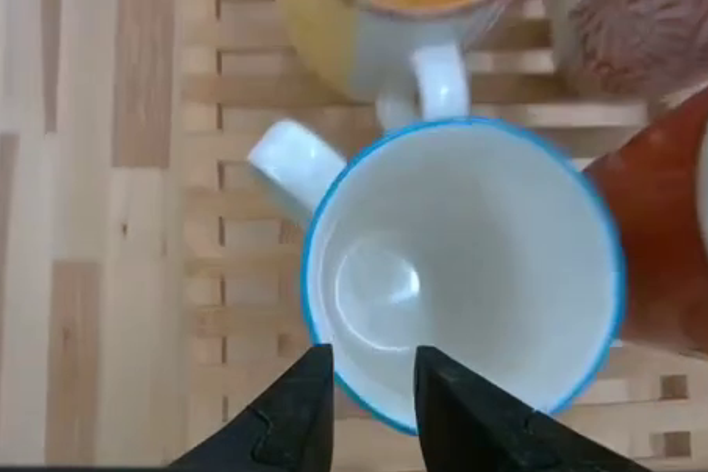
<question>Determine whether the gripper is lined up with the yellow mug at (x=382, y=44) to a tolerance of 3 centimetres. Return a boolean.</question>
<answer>False</answer>
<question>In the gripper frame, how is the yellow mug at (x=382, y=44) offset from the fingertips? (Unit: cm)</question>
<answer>0.5 centimetres to the right / 6.9 centimetres up / 7.2 centimetres forward</answer>
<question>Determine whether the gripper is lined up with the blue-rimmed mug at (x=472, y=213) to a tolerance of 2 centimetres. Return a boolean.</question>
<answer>False</answer>
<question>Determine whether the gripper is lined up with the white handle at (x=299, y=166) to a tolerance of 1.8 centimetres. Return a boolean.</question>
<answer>False</answer>
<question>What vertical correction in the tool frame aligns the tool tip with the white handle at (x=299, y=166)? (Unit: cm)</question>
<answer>3.5 centimetres up</answer>
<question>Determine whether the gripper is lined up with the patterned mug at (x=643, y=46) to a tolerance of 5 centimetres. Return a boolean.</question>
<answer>False</answer>
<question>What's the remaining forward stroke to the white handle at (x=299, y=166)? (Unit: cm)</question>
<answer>About 5.3 centimetres</answer>
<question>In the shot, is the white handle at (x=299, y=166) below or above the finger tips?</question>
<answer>Above</answer>
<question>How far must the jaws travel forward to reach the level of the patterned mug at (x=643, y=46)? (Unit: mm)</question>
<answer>About 109 millimetres</answer>
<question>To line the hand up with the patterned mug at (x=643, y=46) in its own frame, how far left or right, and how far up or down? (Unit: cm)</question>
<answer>10.6 centimetres to the right / 7.2 centimetres up</answer>
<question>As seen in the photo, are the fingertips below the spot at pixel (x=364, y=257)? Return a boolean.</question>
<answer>True</answer>
